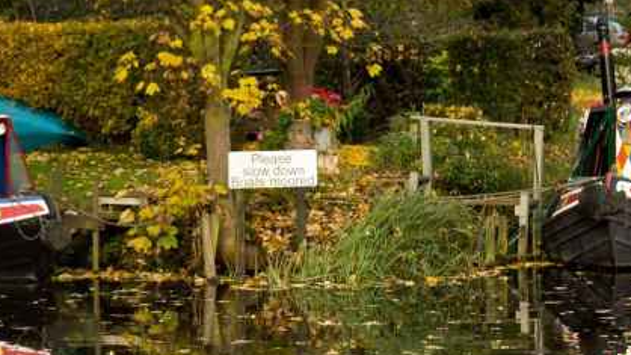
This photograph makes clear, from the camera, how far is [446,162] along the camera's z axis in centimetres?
2857

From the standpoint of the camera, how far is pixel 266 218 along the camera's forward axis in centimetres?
2585

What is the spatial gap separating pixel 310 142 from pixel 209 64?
205 inches

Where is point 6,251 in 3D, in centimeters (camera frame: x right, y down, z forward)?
(-360, 86, 2423)

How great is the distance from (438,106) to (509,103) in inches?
137

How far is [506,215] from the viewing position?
2736cm

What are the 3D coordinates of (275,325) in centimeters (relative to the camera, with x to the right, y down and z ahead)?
(-41, 150, 2101)

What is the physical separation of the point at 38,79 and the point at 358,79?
577 cm

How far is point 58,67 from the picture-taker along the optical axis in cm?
3452

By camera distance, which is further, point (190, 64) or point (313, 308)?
point (190, 64)

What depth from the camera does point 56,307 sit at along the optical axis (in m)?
22.6

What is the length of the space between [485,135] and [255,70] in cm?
609

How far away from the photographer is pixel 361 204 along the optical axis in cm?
2673

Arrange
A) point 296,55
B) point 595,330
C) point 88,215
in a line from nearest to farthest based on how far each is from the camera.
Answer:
point 595,330 → point 88,215 → point 296,55

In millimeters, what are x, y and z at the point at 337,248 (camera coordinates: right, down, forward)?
(259, 841, 24609)

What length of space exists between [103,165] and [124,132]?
2.37m

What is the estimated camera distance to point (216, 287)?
2396cm

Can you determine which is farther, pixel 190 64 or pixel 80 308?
pixel 190 64

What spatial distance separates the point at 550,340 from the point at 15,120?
51.5ft

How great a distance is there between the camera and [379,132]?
35.9 metres

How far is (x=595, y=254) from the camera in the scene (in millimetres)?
26114

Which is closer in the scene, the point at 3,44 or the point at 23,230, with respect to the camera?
the point at 23,230

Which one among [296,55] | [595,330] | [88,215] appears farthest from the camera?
[296,55]
